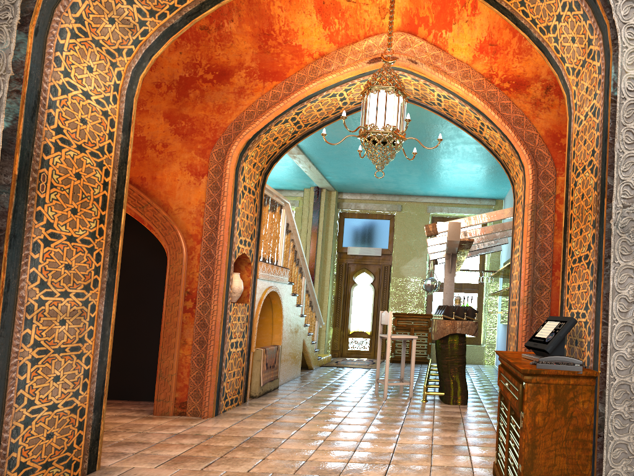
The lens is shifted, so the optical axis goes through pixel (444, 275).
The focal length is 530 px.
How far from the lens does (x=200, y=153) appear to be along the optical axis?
21.1 feet

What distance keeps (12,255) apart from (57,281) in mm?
423

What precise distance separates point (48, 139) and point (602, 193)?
11.8 feet

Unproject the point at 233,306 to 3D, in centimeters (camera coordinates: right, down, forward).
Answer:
(-266, 39, 665)

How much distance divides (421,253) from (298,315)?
199 inches

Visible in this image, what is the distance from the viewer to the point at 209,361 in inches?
243

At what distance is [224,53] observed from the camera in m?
6.47

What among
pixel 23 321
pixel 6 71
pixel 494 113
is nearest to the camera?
pixel 6 71

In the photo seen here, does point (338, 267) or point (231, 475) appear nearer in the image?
point (231, 475)

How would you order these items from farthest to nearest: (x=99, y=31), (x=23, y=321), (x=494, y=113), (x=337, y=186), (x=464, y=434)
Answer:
1. (x=337, y=186)
2. (x=494, y=113)
3. (x=464, y=434)
4. (x=99, y=31)
5. (x=23, y=321)

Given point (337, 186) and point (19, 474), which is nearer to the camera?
point (19, 474)

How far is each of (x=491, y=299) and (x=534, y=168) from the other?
7.97 m

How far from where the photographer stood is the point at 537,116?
6.49 m

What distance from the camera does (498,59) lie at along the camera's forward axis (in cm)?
648

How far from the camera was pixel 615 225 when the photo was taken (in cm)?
309

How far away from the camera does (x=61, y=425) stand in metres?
3.71

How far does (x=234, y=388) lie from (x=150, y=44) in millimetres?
4237

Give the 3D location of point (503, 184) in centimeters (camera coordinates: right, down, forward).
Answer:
(138, -218, 1258)

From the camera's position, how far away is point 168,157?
6418mm

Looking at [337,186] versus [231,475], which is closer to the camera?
[231,475]

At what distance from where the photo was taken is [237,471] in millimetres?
4263

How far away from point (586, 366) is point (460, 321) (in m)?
4.29

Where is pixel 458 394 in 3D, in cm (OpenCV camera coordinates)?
(24, 175, 778)
